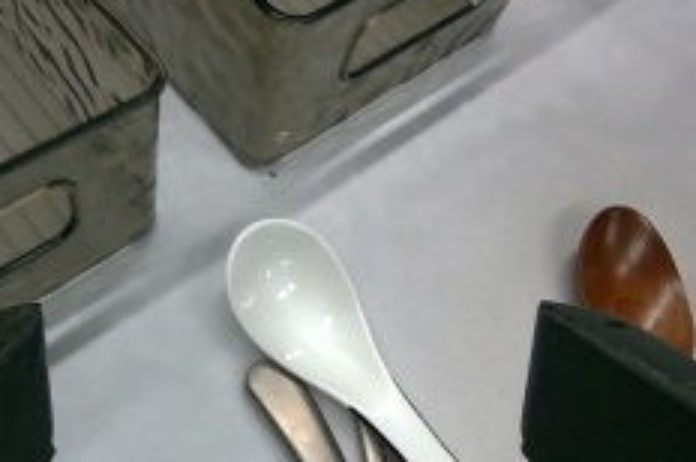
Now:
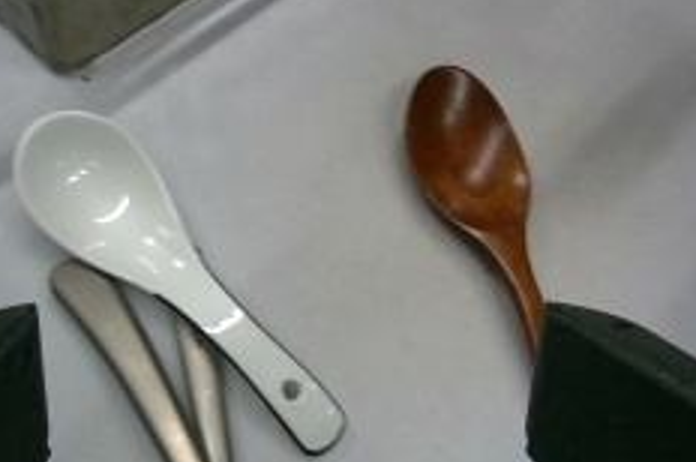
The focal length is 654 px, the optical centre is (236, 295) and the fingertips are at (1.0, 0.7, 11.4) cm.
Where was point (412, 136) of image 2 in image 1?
[584, 275]
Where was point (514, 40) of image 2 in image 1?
[670, 178]
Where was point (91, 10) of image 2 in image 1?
[296, 118]
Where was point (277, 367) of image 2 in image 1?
out of view
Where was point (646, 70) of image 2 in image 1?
out of view
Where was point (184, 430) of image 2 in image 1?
out of view
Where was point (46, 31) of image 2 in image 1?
[252, 134]
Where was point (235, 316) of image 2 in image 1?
[424, 437]
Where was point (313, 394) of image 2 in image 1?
out of view
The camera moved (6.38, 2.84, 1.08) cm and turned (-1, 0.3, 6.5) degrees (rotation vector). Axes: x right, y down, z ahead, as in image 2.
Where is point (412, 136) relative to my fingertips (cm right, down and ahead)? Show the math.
Match in image 1: (584, 275)
Lens distortion: small
Corrected for the turn = (584, 275) rotated by (1, -0.3, -6.5) degrees = (575, 225)
Disparity in x = 575 - 412 = 163 px
Pixels from centre = 575 - 236 = 339 px
Depth = (focal length × move right - pixels from centre × move ahead) / disparity = (654 × 6.38 - 339 × 1.08) / 163 = (4172.52 - 366.12) / 163 = 3806.4 / 163 = 23.4 cm
Right of the camera = (x - centre x) × depth / focal length = (412 - 236) × 23.4 / 654 = 6.3 cm
Down from the camera = (y - centre y) × depth / focal length = (136 - 295) × 23.4 / 654 = -5.7 cm
From the fingertips = (right, down, depth) - fingertips = (6.3, -5.7, 23.4) - (1.0, 0.7, 11.4) = (5.3, -6.4, 12.0) cm
Between the fingers? no
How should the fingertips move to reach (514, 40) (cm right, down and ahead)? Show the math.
Match in image 1: (670, 178)
Lens distortion: small
Corrected for the turn = (670, 178) rotated by (1, -0.3, -6.5) degrees = (650, 118)
Disparity in x = 650 - 514 = 136 px
Pixels from centre = 650 - 236 = 414 px
Depth = (focal length × move right - pixels from centre × move ahead) / disparity = (654 × 6.38 - 414 × 1.08) / 136 = (4172.52 - 447.12) / 136 = 3725.4 / 136 = 27.4 cm
Right of the camera = (x - centre x) × depth / focal length = (514 - 236) × 27.4 / 654 = 11.6 cm
Down from the camera = (y - centre y) × depth / focal length = (40 - 295) × 27.4 / 654 = -10.7 cm
From the fingertips = (right, down, depth) - fingertips = (11.6, -10.7, 27.4) - (1.0, 0.7, 11.4) = (10.6, -11.4, 16.0) cm
Between the fingers? no
